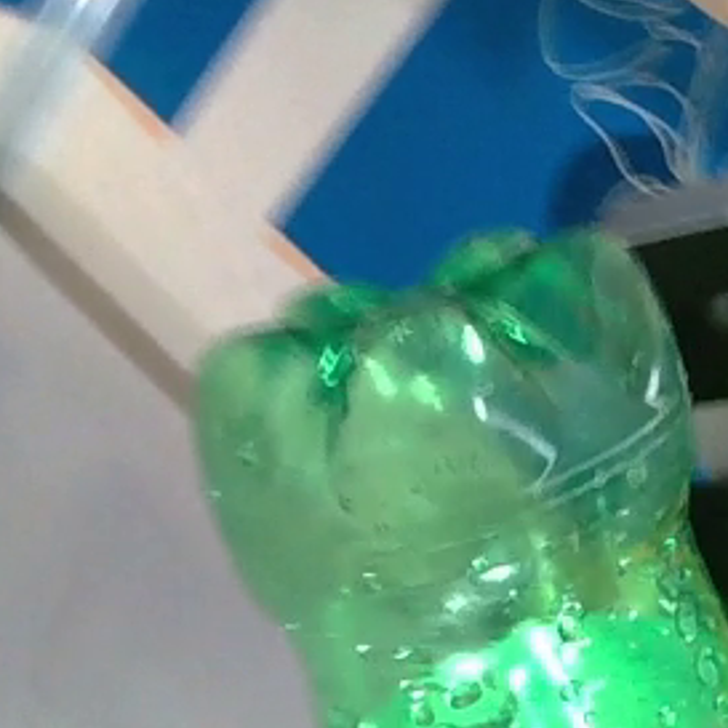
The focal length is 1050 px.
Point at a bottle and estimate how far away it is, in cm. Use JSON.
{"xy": [510, 614], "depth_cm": 12.1}
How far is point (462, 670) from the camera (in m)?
0.12
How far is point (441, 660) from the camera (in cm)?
12.2
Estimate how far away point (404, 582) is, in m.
0.12
